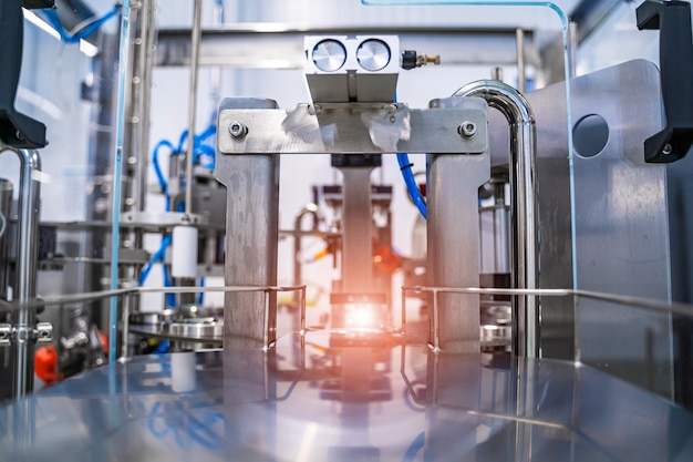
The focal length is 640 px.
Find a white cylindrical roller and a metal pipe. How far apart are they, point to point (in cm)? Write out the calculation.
White cylindrical roller: pixel (184, 252), depth ≈ 100.0 cm
Metal pipe: pixel (518, 206), depth ≈ 76.7 cm
Difference across the image ≈ 46.6 cm
Depth difference = 100.0 − 76.7 = 23.3 cm
Distance = √(difference across the image² + depth difference²) = √(46.6² + 23.3²) = 52.1 cm
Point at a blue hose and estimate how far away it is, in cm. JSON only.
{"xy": [83, 31], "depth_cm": 103.6}
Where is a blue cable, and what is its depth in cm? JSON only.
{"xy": [411, 181], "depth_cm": 83.0}
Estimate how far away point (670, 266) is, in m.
0.798
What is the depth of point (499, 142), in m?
0.938
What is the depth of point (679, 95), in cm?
65.1
